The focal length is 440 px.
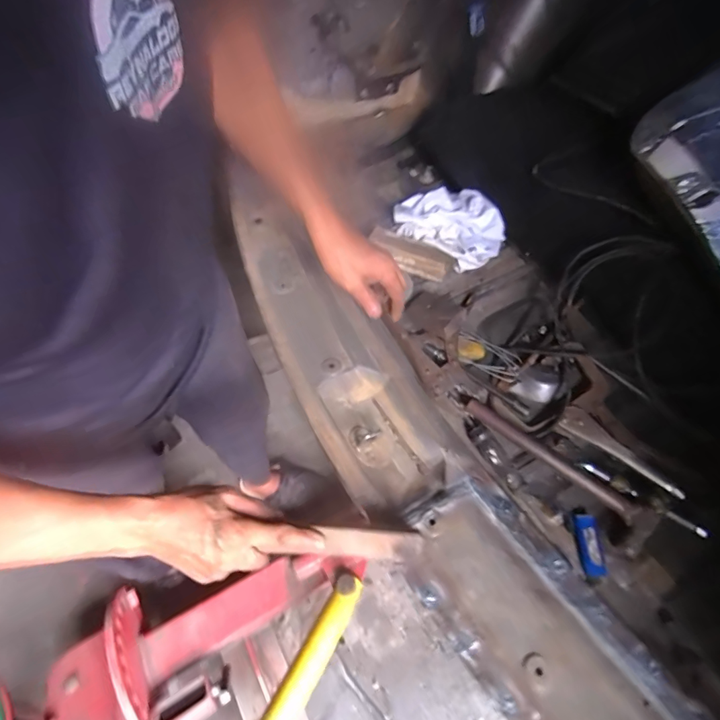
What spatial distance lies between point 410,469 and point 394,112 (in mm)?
856

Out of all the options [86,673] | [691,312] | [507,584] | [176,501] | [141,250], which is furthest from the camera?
[86,673]

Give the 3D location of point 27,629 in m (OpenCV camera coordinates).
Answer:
(-0.791, 0.641, 1.036)

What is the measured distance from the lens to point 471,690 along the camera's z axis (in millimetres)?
1025

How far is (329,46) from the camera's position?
0.876 m

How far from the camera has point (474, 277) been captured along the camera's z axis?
29.42 inches

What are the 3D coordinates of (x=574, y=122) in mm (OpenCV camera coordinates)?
(386, -427, 784)

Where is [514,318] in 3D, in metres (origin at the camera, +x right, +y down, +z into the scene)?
(0.245, -0.067, 0.692)

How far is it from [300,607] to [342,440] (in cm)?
76.2

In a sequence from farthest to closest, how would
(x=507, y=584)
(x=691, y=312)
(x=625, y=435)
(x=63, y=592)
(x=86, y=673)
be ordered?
(x=63, y=592)
(x=86, y=673)
(x=691, y=312)
(x=625, y=435)
(x=507, y=584)

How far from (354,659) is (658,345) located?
0.948 metres

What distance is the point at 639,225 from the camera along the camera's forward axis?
641 mm

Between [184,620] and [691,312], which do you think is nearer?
[691,312]

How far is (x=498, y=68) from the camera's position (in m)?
0.913

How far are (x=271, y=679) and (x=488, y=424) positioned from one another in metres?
0.780

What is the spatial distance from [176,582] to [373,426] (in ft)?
2.580

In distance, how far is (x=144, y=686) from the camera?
0.833m

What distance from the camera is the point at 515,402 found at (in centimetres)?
60.7

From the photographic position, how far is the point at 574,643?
1.515 ft

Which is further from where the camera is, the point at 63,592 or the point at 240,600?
the point at 63,592

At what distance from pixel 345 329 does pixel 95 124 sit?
18.14 inches

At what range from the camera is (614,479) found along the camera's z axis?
547 millimetres
